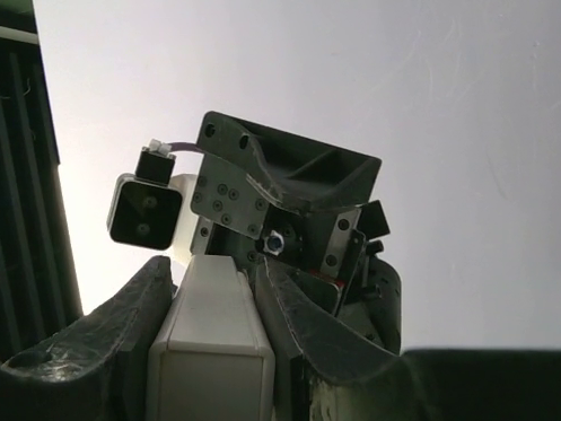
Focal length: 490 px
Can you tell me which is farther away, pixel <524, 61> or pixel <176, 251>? pixel <524, 61>
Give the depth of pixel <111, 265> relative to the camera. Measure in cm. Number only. 86.5
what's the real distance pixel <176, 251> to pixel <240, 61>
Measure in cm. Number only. 48.6
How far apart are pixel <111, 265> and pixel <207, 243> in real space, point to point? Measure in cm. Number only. 64.0
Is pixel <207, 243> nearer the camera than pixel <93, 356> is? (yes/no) no
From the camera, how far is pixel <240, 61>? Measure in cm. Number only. 73.0
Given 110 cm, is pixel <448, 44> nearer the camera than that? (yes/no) yes
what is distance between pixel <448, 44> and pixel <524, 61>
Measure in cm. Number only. 9.2
